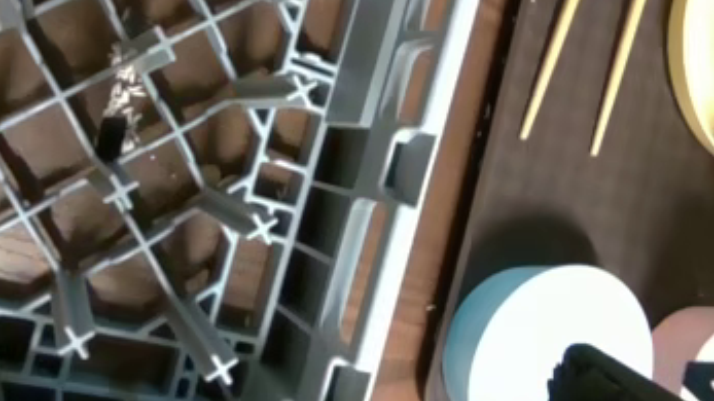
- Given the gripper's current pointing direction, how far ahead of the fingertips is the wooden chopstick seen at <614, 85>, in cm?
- approx. 31.2 cm
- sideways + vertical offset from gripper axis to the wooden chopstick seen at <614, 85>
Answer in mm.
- right 206 mm, down 78 mm
